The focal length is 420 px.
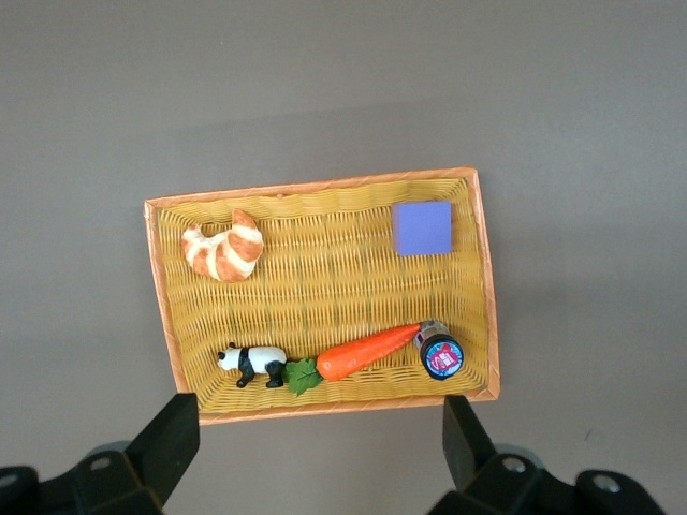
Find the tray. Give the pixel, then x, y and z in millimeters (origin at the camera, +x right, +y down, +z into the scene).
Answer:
(322,187), at (-28, -87, 485)

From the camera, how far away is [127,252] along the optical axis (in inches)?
21.97

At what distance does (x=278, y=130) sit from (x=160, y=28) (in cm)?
19.7

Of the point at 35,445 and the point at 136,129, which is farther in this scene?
the point at 35,445

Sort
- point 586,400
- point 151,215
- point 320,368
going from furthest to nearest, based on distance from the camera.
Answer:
point 586,400, point 320,368, point 151,215

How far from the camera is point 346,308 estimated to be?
0.557m

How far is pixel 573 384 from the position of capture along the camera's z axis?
0.571 metres

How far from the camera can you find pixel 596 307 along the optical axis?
0.559 metres

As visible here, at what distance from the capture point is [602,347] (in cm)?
56.5

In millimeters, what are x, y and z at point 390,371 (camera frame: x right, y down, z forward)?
(58, 146, 555)

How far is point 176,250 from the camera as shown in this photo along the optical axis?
1.710ft

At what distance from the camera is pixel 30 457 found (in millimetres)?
590

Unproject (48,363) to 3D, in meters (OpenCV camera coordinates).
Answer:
(-0.416, 0.141, 0.575)

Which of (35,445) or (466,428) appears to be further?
(35,445)

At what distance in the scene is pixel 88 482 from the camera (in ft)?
0.319

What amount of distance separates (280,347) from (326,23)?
425 mm

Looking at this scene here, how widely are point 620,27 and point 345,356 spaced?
0.544m

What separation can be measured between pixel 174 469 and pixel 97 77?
57.3 cm
